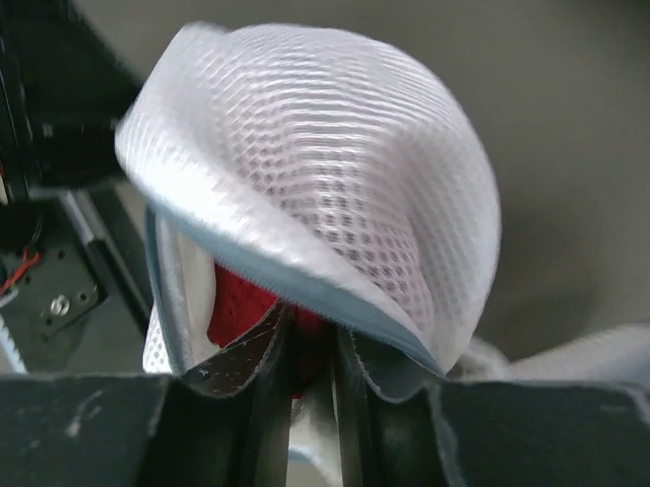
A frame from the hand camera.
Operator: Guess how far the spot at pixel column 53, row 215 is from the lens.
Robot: Its depth is about 13 inches.
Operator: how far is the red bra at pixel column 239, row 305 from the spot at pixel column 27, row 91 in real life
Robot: Estimated: 4 inches.
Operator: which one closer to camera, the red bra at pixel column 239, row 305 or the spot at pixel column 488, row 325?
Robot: The red bra at pixel column 239, row 305, I think.
